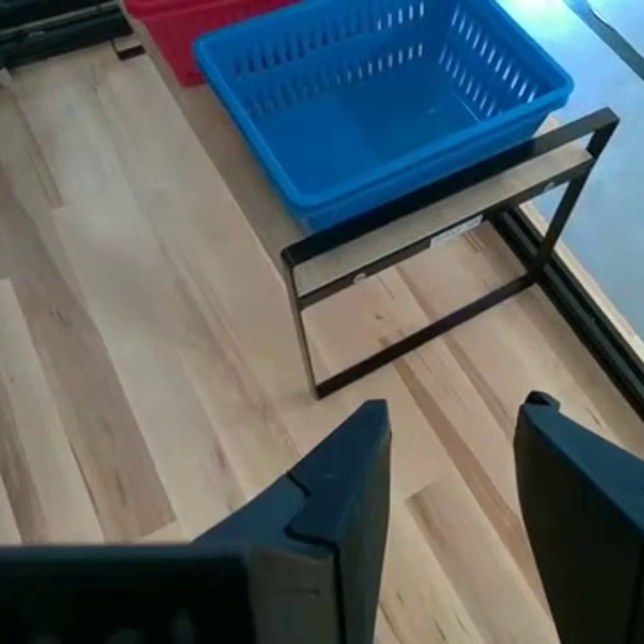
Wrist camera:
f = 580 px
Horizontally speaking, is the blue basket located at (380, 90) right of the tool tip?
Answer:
Nope
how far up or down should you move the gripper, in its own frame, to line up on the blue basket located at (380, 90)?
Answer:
It's 6.5 centimetres up.
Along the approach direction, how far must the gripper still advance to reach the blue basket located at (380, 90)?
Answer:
28.5 centimetres along the approach axis.
